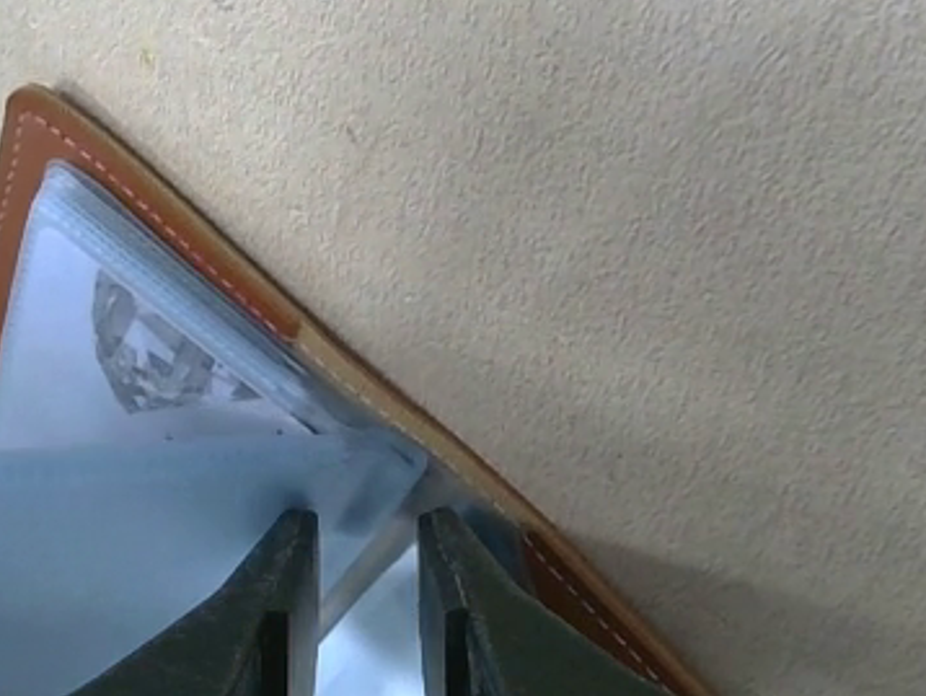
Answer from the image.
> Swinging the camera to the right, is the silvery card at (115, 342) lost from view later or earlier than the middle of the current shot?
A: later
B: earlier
B
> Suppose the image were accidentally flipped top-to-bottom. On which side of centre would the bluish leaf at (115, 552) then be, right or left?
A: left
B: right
A
